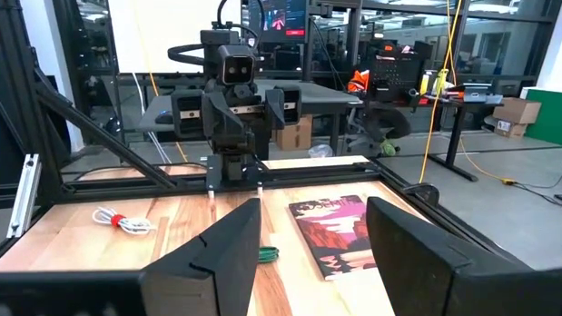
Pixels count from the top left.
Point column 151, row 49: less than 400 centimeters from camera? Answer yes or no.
Yes.
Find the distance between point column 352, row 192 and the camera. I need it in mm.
Around 656 millimeters.
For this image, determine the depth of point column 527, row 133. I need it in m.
Around 4.285 meters.
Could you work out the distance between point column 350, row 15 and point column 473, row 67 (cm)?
Around 207.7 centimeters.
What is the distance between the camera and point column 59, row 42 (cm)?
Around 277.5 centimeters.
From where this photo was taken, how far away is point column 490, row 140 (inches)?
Around 163.9 inches.
